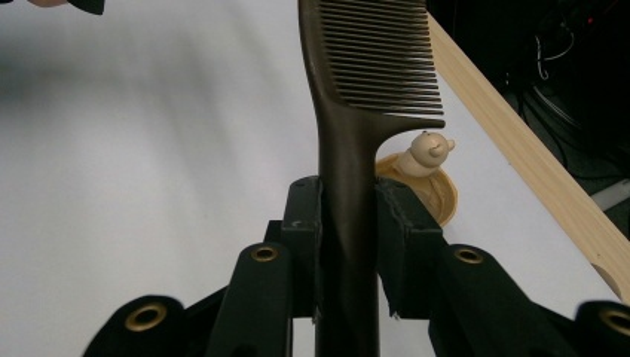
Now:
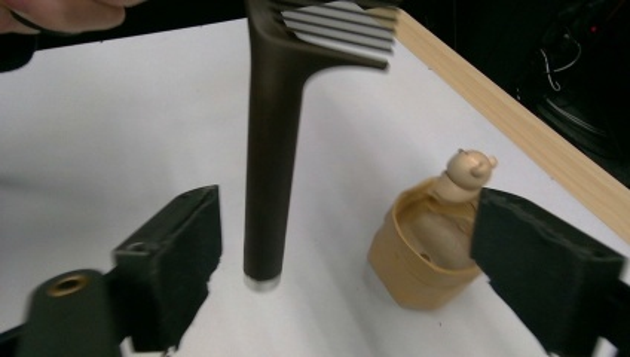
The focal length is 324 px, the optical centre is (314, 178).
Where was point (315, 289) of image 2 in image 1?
hidden
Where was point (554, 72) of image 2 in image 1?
[545, 60]
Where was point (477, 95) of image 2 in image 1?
[459, 79]
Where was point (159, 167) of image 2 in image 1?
[151, 118]
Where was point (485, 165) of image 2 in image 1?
[441, 147]
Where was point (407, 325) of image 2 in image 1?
hidden
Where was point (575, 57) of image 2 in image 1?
[568, 47]
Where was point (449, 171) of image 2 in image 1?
[412, 149]
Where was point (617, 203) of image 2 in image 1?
[561, 191]
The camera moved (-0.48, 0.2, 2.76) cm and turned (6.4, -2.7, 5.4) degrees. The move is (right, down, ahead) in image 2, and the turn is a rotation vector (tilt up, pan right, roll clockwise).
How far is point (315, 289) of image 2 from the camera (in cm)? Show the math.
In image 1: hidden, so can't triangulate
Estimated depth ≈ 24.5 cm
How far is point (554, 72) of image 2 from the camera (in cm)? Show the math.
In image 1: (545, 60)
Lens distortion: small
Without the rotation = (545, 60) rotated by (-6.4, 2.7, -5.4) degrees = (549, 75)
Parallax in x = 549 − 554 = -5 px, too small to triangulate
Estimated depth ≈ 135.6 cm
